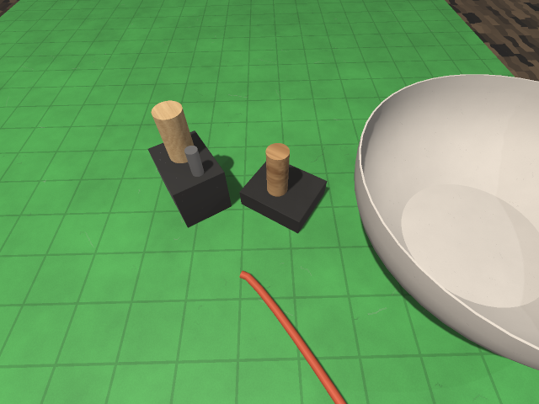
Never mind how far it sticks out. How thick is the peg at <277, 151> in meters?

0.020

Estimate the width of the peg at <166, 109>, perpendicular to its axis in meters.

0.024

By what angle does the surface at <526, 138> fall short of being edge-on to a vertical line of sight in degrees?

30

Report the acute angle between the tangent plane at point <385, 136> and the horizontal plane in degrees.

63

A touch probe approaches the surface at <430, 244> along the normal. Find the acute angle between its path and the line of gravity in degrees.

0

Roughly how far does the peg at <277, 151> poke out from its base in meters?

0.049

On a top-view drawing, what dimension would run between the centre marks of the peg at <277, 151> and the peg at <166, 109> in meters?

0.088

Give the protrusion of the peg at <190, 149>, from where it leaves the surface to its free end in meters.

0.027

